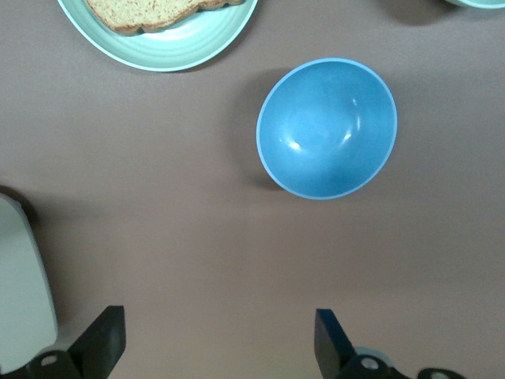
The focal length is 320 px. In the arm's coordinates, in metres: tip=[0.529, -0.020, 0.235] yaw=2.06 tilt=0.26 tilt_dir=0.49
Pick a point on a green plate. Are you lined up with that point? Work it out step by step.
Green plate: at (189, 43)
Where the gripper would land: (231, 187)
Error right in the image ~ -0.038 m
Error up in the image ~ 0.156 m
Image right, in the arm's axes = (cos(yaw), sin(yaw)) = (cos(2.06), sin(2.06)) = (-0.470, 0.883)
Image up, in the arm's axes = (-sin(yaw), cos(yaw)) = (-0.883, -0.470)
Move = error right * image right + error up * image up = -0.038 * (-0.470, 0.883) + 0.156 * (-0.883, -0.470) = (-0.120, -0.107) m
New position = tip + move = (0.529, -0.020) + (-0.120, -0.107) = (0.409, -0.127) m
Length of the move = sqrt((-0.120)**2 + (-0.107)**2) = 0.161 m
Lined up (within 0.02 m)? 0.161 >= 0.02, so no
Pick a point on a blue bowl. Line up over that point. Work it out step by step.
Blue bowl: at (327, 124)
Where the gripper would land: (231, 187)
Error right in the image ~ 0.108 m
Error up in the image ~ 0.073 m
Image right, in the arm's axes = (cos(yaw), sin(yaw)) = (cos(2.06), sin(2.06)) = (-0.470, 0.883)
Image up, in the arm's axes = (-sin(yaw), cos(yaw)) = (-0.883, -0.470)
Move = error right * image right + error up * image up = 0.108 * (-0.470, 0.883) + 0.073 * (-0.883, -0.470) = (-0.115, 0.061) m
New position = tip + move = (0.529, -0.020) + (-0.115, 0.061) = (0.414, 0.041) m
Length of the move = sqrt((-0.115)**2 + 0.061**2) = 0.130 m
Lined up already (within 0.02 m)? 0.130 >= 0.02, so no
